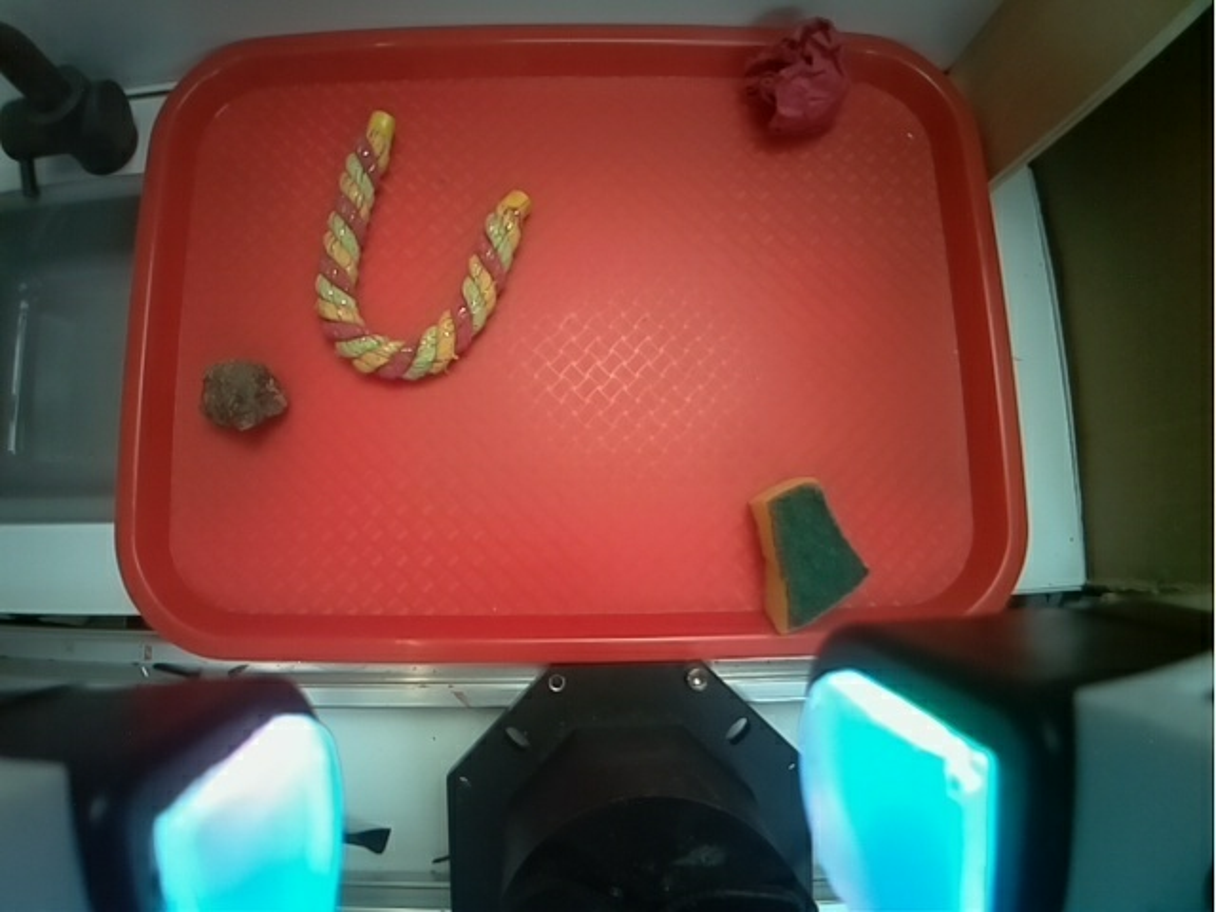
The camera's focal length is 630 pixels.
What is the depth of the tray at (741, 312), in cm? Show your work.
Physical size ≈ 40.9 cm
Opposite edges: (130, 343), (1007, 343)
Size in pixels = 1007 - 130 = 877 px
Distance = focal length × physical size / size in pixels = 630 × 40.9 / 877 = 29.4 cm
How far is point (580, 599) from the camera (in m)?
0.284
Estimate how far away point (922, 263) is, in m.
0.297
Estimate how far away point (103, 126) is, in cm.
28.2
